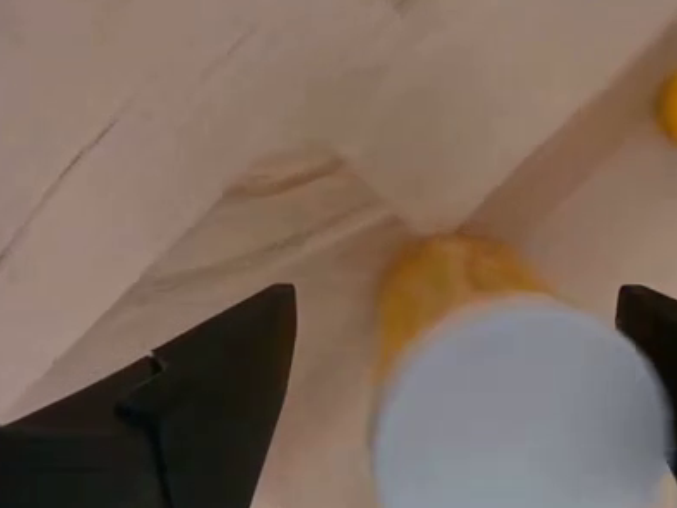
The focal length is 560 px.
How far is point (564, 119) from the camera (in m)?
0.142
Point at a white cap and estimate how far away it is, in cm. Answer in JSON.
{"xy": [524, 421], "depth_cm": 8.0}
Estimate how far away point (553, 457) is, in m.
0.081
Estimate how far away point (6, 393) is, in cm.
14.0
